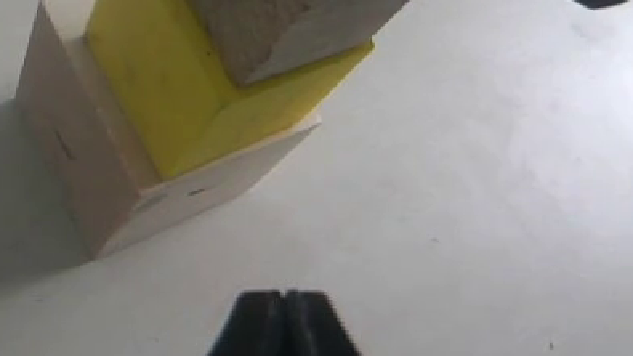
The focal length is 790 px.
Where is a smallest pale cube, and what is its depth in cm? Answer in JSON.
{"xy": [119, 199], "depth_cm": 27.8}
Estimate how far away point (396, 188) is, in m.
0.402
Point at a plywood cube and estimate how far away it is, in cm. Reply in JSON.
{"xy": [276, 15], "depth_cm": 19.3}
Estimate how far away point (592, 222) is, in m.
0.446
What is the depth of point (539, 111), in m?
0.465
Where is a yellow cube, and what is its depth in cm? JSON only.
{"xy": [191, 116], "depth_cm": 23.3}
